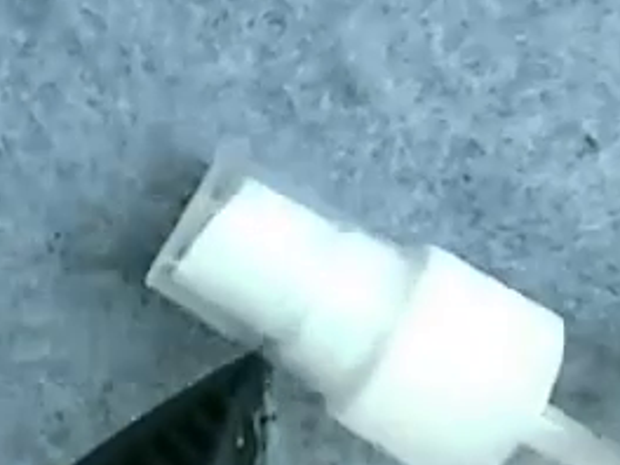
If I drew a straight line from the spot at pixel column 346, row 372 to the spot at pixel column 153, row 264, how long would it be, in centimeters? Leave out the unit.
2.5
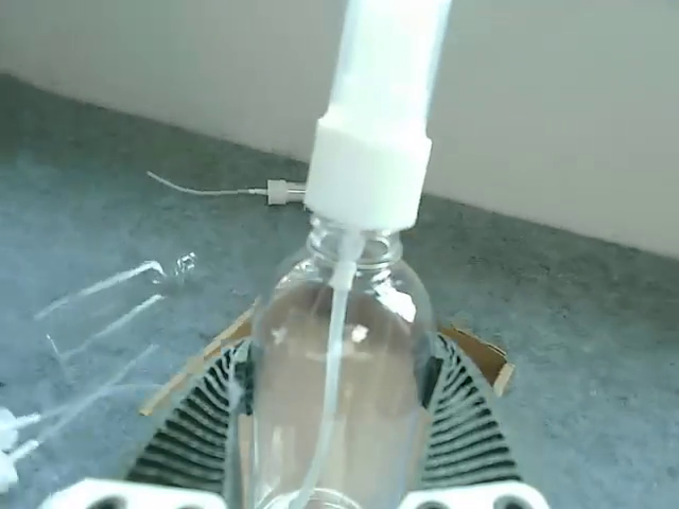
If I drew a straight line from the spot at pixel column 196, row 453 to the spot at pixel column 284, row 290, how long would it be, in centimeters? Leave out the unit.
3.6
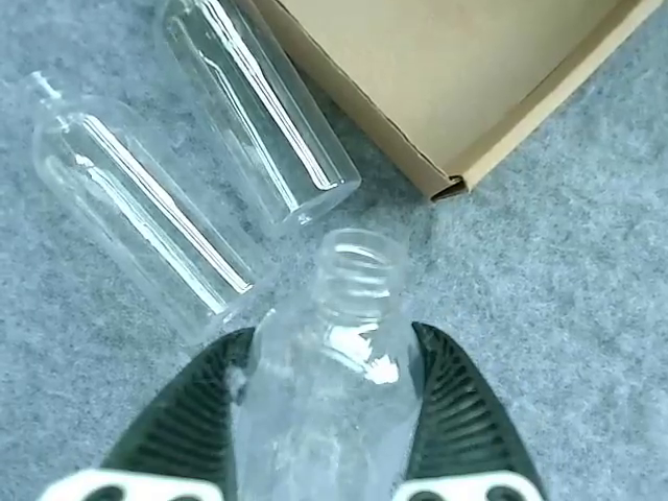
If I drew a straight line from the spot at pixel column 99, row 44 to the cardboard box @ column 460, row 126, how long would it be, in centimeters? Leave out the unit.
15.6
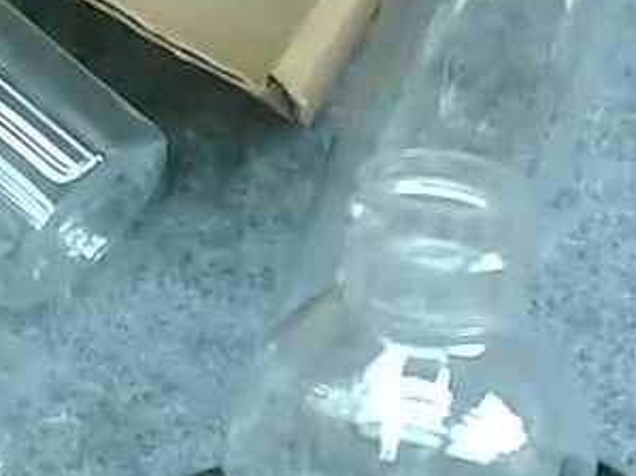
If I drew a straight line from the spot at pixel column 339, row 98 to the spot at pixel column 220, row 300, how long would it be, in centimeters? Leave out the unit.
4.8
